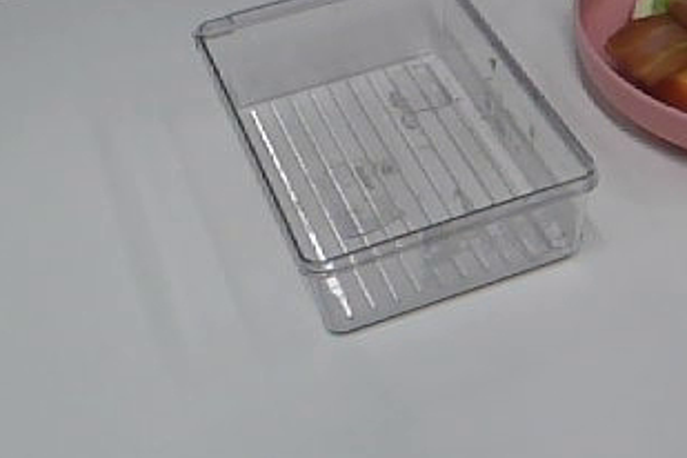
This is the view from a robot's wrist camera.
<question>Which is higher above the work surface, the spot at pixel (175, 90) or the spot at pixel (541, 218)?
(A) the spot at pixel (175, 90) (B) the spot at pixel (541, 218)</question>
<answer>(B)</answer>
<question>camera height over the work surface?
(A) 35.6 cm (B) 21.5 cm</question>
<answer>(A)</answer>
